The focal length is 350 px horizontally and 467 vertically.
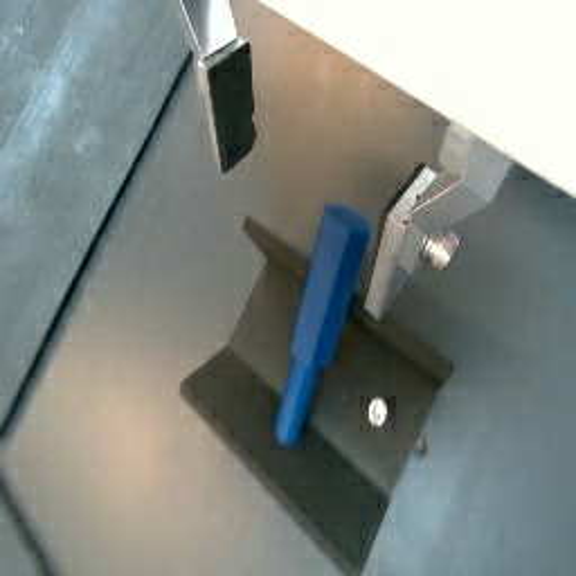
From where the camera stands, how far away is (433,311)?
204mm

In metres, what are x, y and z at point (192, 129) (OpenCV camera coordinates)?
(-0.074, -0.099, 0.290)

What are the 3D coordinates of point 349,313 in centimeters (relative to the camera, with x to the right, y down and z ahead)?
(3.4, 1.0, 17.4)

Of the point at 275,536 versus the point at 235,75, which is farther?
the point at 275,536

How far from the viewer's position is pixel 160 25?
0.954ft

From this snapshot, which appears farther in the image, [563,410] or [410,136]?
[410,136]

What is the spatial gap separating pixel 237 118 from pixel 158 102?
177 millimetres

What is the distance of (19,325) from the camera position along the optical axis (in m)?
0.283

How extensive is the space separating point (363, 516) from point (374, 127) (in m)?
0.181

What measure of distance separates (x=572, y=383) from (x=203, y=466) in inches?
8.37

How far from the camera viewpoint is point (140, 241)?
285mm

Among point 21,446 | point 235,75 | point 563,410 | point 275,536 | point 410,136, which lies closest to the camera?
point 235,75

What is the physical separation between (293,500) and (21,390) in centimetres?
25.8

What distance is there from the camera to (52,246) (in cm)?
28.4

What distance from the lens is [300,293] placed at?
0.738ft

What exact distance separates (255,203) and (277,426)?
12.3cm

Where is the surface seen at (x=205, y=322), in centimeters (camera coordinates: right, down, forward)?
(-5.4, 1.9, 25.1)

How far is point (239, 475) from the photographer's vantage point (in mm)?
221

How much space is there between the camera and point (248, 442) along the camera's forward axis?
0.189 meters

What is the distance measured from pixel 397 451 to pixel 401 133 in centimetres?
15.0

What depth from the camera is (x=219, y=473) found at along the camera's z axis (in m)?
0.226

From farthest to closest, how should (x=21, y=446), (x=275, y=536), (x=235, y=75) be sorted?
(x=21, y=446) > (x=275, y=536) > (x=235, y=75)

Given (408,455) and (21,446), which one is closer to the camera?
(408,455)
